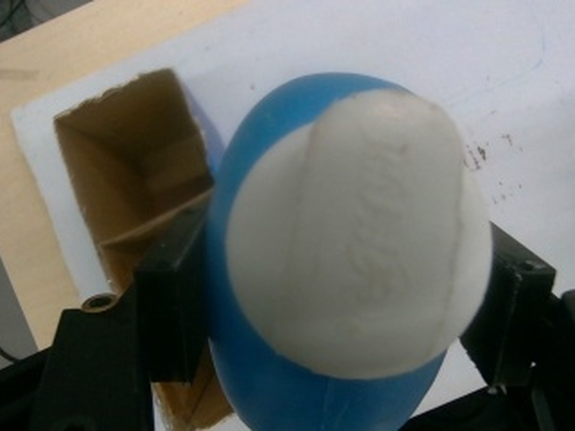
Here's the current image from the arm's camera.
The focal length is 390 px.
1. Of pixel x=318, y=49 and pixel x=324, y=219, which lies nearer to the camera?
Pixel x=324, y=219, I think.
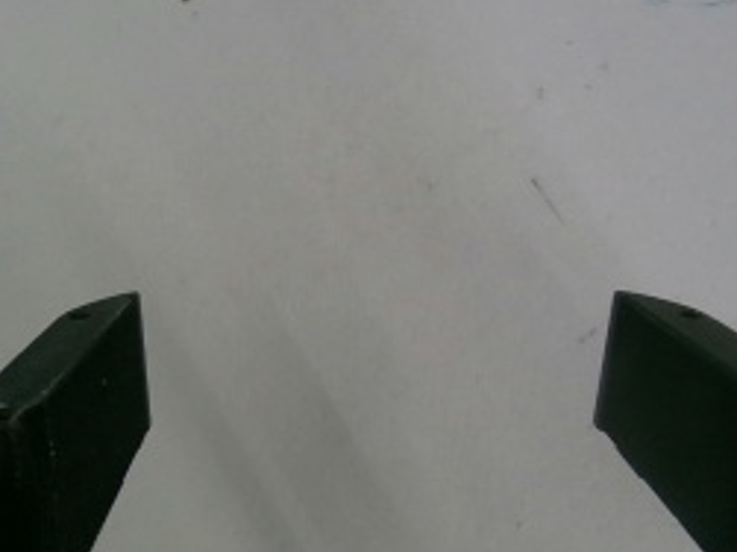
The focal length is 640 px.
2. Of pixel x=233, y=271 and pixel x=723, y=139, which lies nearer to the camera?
Pixel x=233, y=271, I think.
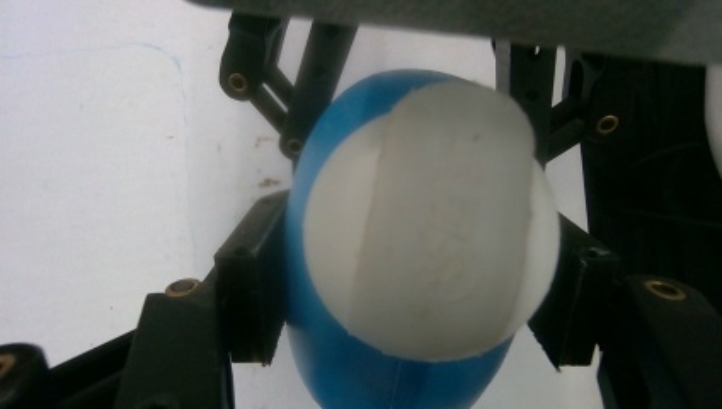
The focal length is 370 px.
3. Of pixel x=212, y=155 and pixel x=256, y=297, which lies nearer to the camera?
Pixel x=256, y=297, I think.
